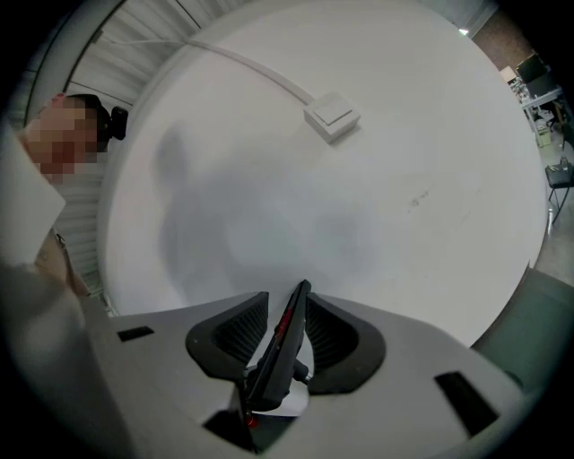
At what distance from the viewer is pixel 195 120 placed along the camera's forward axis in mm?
317

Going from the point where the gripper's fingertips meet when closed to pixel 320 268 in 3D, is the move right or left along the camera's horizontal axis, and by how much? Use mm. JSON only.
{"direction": "right", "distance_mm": 83}

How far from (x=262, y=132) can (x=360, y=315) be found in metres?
0.375

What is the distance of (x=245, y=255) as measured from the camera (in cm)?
33.5

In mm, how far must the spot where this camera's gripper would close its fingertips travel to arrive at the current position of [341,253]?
223

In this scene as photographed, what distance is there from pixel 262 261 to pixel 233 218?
0.130m

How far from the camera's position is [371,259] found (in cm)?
27.9

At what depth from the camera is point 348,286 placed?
0.296 metres

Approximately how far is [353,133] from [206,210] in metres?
0.416

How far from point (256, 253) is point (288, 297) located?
0.461 feet

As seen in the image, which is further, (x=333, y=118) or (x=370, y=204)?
(x=370, y=204)

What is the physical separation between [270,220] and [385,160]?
0.296 metres

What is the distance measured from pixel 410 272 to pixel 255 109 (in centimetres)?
57.3

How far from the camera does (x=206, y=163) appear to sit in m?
0.324

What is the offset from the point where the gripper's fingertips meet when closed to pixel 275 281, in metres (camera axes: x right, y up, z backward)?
(-0.024, -0.084, -0.223)

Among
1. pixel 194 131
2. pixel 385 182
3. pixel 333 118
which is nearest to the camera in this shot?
pixel 333 118

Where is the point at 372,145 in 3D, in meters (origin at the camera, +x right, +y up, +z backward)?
(0.188, 0.183, -0.246)

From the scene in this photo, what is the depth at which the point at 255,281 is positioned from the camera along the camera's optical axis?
13.39 inches

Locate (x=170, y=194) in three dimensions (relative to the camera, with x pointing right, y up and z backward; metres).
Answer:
(-0.392, 0.110, -0.364)

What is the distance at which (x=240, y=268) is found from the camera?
0.343 m

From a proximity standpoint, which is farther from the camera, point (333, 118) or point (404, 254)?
point (404, 254)

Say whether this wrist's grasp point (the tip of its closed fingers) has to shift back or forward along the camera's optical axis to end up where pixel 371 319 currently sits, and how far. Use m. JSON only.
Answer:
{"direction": "back", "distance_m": 0.048}

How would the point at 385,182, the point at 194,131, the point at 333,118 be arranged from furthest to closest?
the point at 194,131, the point at 385,182, the point at 333,118

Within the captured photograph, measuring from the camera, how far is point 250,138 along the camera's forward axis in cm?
29.4

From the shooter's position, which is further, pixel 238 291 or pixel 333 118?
pixel 238 291

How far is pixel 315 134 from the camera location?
26.7 cm

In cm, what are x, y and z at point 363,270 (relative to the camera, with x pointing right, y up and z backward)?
(17.6, -9.9, -28.5)
